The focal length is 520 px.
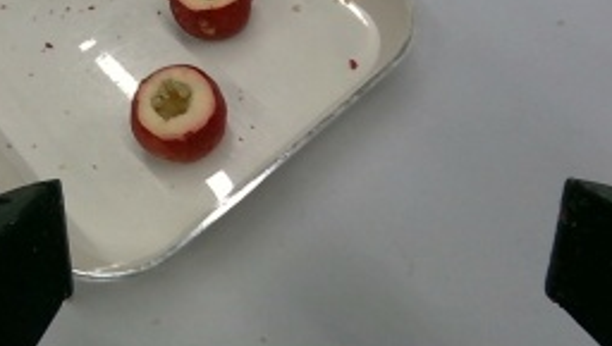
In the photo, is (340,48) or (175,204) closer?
(175,204)

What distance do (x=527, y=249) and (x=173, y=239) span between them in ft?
0.366

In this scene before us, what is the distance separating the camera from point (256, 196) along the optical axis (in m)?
0.171

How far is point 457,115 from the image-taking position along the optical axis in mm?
188

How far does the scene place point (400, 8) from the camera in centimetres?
18.4

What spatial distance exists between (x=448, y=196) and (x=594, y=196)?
92mm

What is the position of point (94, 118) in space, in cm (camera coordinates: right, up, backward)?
(-7.3, 1.9, -17.4)

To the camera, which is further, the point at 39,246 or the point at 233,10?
the point at 233,10

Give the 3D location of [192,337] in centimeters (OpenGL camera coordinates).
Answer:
(-3.4, -4.9, -15.3)

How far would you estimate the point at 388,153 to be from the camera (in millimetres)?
181

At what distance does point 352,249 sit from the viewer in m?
0.167

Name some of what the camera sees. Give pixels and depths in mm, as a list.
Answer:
- tray (15, 101): 174 mm

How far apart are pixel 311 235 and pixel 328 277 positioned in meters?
0.014

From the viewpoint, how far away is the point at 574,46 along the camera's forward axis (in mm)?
202

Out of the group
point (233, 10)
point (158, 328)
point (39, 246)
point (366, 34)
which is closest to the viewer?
point (39, 246)

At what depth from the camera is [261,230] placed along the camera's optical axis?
6.58 inches

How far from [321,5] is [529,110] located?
8.4cm

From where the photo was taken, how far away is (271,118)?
0.179 metres
